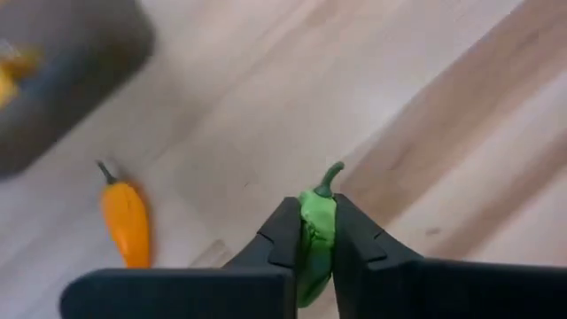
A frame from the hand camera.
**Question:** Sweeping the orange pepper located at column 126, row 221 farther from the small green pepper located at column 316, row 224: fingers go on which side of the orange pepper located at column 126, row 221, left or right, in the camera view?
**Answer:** right

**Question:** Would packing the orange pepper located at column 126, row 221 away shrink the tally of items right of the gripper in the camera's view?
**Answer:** no

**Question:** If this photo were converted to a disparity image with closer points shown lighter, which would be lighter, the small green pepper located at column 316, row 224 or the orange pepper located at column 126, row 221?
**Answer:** the small green pepper

